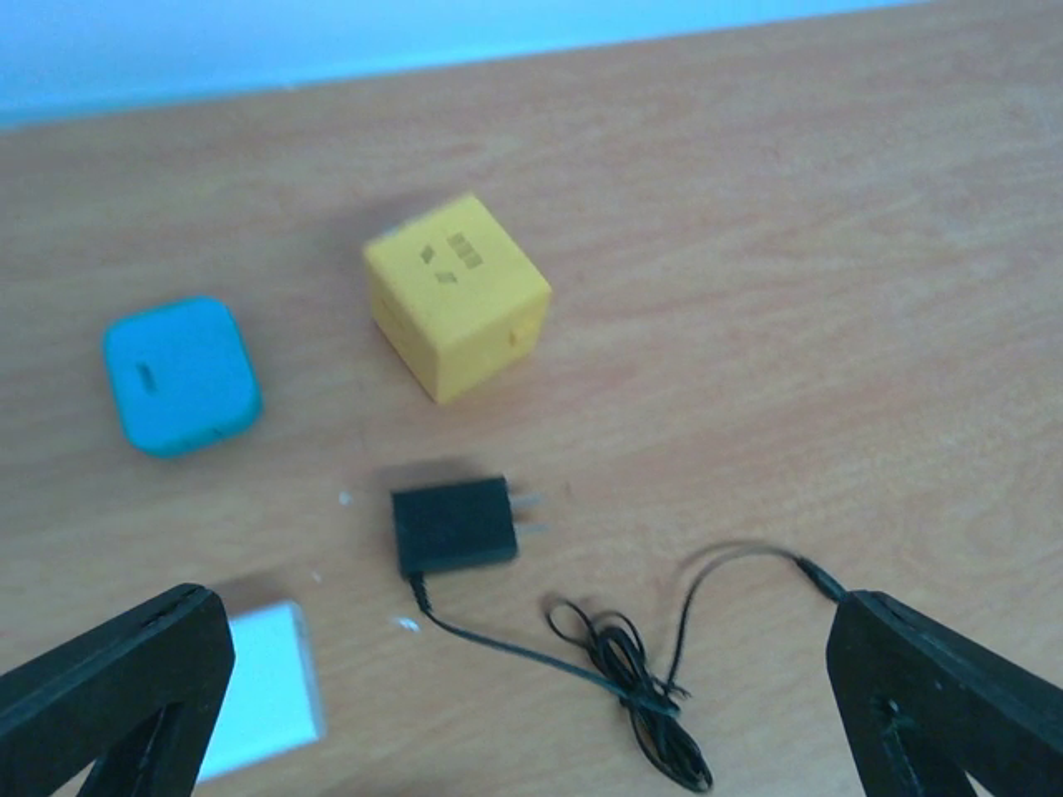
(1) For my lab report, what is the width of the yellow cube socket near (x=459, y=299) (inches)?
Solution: approximately 3.0 in
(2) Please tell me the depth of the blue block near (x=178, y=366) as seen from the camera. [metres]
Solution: approximately 0.283 m
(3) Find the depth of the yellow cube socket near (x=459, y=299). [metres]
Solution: approximately 0.266 m
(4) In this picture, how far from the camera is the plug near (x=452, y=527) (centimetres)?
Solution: approximately 26.2 cm
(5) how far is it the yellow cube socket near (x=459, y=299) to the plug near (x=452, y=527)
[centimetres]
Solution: approximately 9.2 cm
